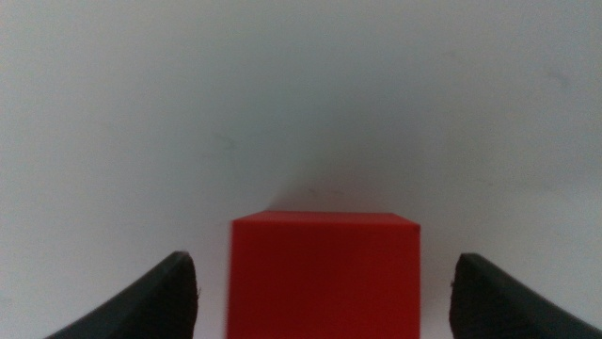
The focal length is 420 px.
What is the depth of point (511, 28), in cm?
16.1
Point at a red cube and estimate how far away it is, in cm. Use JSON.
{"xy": [324, 266], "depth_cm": 11.4}
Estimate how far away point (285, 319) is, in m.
0.114
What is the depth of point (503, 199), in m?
0.160
